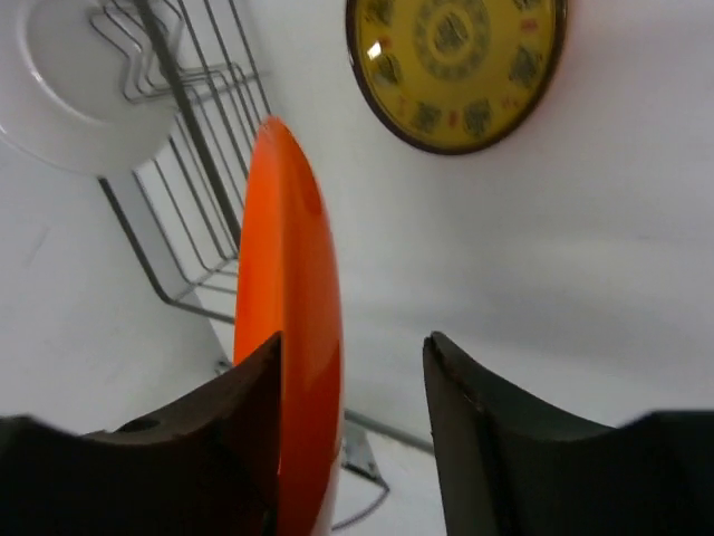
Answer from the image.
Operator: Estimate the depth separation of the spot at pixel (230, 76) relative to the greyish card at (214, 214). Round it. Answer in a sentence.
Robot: I can't see the greyish card here.
Operator: what is distance between the spot at pixel (471, 37) and the spot at pixel (186, 402)
Round it. Answer in a sentence.
Robot: The distance separating the spot at pixel (471, 37) and the spot at pixel (186, 402) is roughly 26 centimeters.
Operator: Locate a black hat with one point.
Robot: I'd need a view that shows the black hat, and this one doesn't.
Operator: What is the direct line distance between the spot at pixel (324, 181) and the spot at pixel (600, 318)? Round it. Answer in a sentence.
Robot: The distance separating the spot at pixel (324, 181) and the spot at pixel (600, 318) is roughly 26 centimeters.
